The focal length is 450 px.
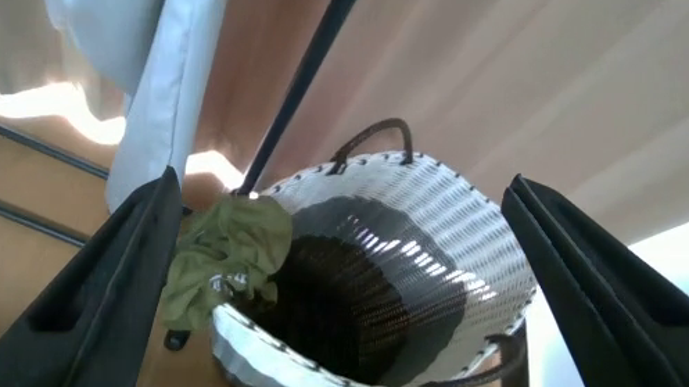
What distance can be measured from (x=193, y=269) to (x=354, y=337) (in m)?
0.60

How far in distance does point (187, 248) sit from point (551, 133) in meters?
0.65

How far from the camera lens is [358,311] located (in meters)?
1.00

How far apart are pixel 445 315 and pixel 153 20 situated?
0.72m

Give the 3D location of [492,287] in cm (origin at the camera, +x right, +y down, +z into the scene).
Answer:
(26.0, 16.8, 80.2)

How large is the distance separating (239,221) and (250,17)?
0.41 metres

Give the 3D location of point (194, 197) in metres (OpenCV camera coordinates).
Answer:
(-0.340, 0.010, 0.997)

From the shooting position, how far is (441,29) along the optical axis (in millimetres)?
676

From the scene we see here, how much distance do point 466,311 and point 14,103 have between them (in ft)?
3.38

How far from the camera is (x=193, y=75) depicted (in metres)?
0.32

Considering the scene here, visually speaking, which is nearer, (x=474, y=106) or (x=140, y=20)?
(x=140, y=20)

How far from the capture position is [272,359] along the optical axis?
0.51 metres

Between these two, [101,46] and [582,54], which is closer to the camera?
[101,46]

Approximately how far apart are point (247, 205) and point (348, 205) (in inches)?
13.96

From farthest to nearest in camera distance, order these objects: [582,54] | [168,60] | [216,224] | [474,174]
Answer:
[474,174] > [582,54] > [216,224] > [168,60]

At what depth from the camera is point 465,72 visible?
0.73 meters

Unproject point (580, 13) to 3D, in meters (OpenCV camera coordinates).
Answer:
(0.313, -0.240, 0.625)

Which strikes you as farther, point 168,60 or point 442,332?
point 442,332

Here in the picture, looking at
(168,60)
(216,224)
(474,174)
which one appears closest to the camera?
(168,60)

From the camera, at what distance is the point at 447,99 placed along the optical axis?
2.578 feet

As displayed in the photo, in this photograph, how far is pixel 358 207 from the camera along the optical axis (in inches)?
33.52

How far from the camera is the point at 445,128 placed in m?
0.85

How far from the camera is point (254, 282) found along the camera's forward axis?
506 millimetres
